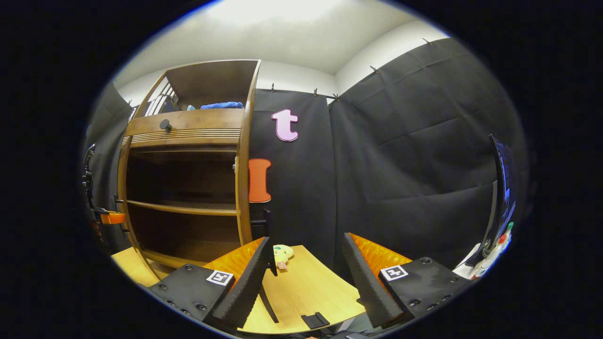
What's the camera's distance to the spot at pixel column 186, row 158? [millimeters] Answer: The camera is separated from the spot at pixel column 186, row 158 by 528 mm.
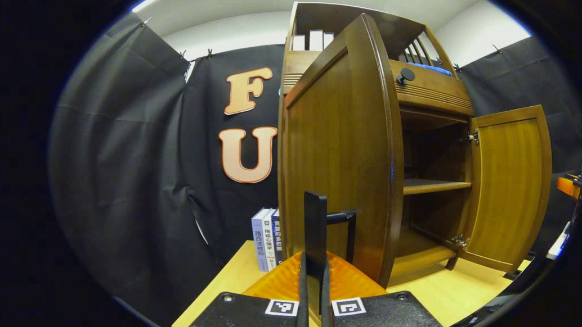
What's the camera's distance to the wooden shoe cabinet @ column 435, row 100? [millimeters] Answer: The camera is separated from the wooden shoe cabinet @ column 435, row 100 by 311 mm.
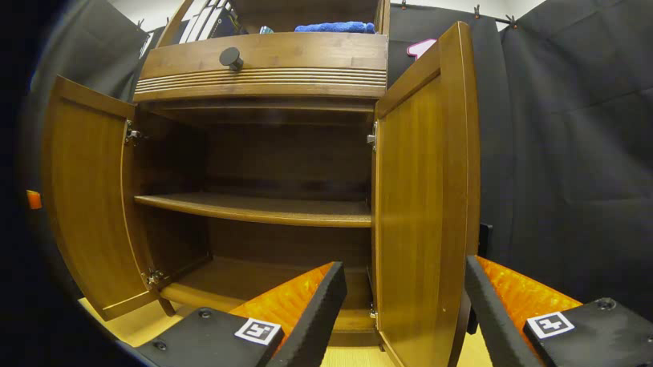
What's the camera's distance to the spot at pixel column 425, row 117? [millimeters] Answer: The camera is separated from the spot at pixel column 425, row 117 by 220 mm.
